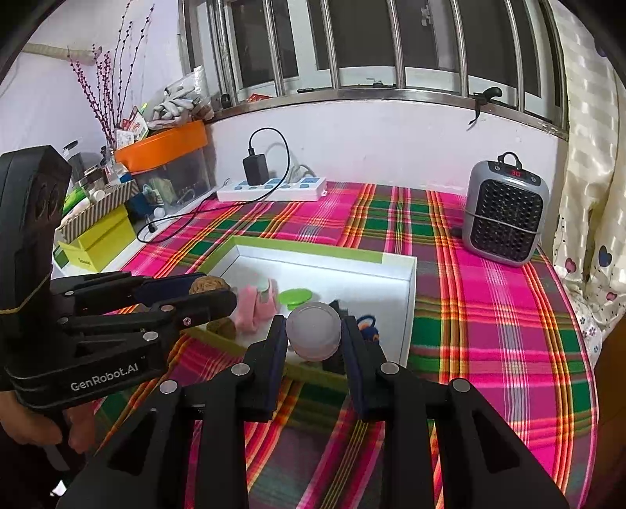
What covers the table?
A colourful plaid cloth
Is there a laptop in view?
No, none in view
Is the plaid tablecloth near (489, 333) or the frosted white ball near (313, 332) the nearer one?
Comparing how far the plaid tablecloth near (489, 333) and the frosted white ball near (313, 332) are from the camera, the nearer is the frosted white ball.
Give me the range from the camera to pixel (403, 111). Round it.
Pixel (403, 111) is at a depth of 40 centimetres.
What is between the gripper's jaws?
A round, whitish translucent object
